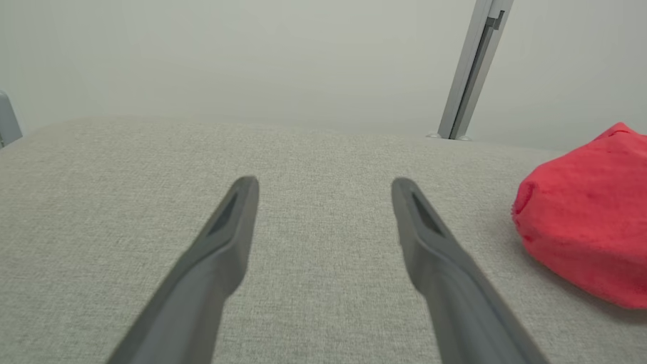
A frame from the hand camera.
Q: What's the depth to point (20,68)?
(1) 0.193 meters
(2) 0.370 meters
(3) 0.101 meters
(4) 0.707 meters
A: (4) 0.707 meters
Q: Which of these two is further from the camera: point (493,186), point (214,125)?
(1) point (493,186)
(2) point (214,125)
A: (2) point (214,125)
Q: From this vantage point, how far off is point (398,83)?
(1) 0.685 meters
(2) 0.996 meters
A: (1) 0.685 meters
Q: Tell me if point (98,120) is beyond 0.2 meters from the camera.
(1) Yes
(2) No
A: (1) Yes
